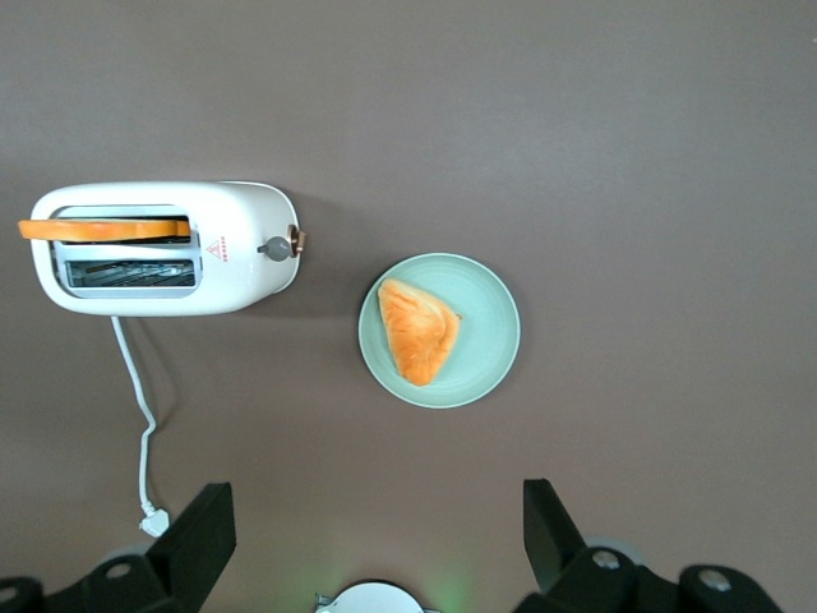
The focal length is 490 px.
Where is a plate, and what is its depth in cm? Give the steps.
Pixel: (492, 364)
Edges: (358, 330), (520, 330)
Span in the image = 520 − 358 = 162 px
Actual span ≈ 20.2 cm
Depth = focal length × actual span / span in the image = 490 × 20.2 / 162 = 61.1 cm
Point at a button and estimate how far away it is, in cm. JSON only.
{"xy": [275, 248], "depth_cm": 48.1}
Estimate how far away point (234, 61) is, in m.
0.577
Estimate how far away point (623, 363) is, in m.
0.630
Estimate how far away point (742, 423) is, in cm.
64.0
